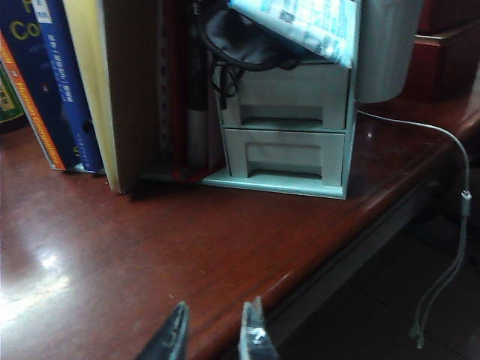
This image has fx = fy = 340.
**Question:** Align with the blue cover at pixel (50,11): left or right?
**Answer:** left

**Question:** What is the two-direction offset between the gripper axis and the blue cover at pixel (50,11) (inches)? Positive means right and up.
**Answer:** -6.6, 2.0

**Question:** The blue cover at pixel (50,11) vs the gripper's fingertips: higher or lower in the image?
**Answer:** higher

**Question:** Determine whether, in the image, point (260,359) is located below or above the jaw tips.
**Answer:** below

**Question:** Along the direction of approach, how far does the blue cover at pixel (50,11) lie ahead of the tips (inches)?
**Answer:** 10.7

